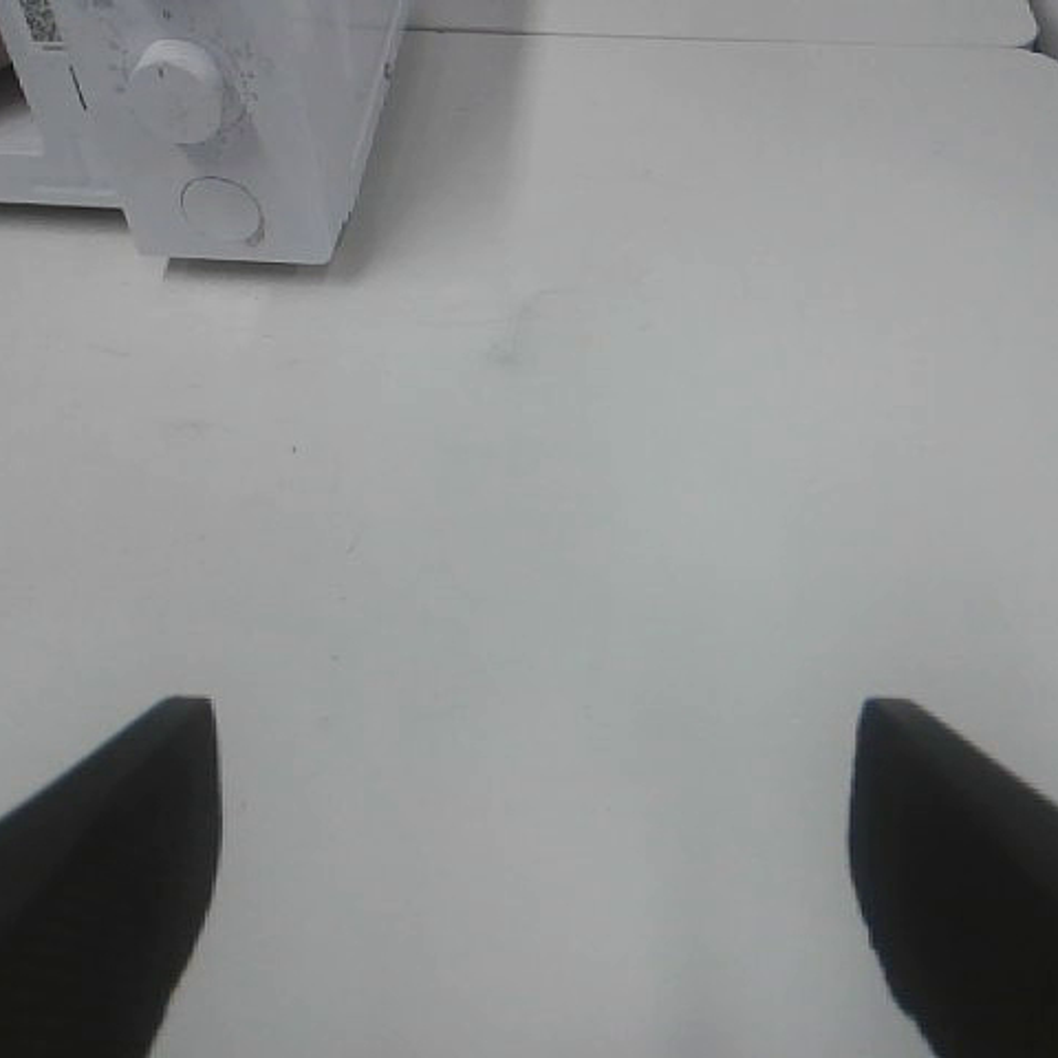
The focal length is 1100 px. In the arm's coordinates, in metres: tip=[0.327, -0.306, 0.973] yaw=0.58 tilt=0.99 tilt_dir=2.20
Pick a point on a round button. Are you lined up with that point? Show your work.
Round button: at (175, 82)
Where the gripper would land if lowered straight down: below the picture
Offset right in the picture ≈ -0.145 m
Offset up in the picture ≈ 0.334 m
Picture right, in the arm's axes = (cos(yaw), sin(yaw)) = (cos(0.58), sin(0.58)) = (0.836, 0.548)
Picture up, in the arm's axes = (-sin(yaw), cos(yaw)) = (-0.548, 0.836)
Move = offset right * picture right + offset up * picture up = -0.145 * (0.836, 0.548) + 0.334 * (-0.548, 0.836) = (-0.304, 0.200) m
Goal = tip + move = (0.327, -0.306) + (-0.304, 0.200) = (0.023, -0.106) m
Length of the move = sqrt((-0.304)^2 + 0.200^2) = 0.364 m
Lined up (within 0.02 m)? 0.364 >= 0.02, so no
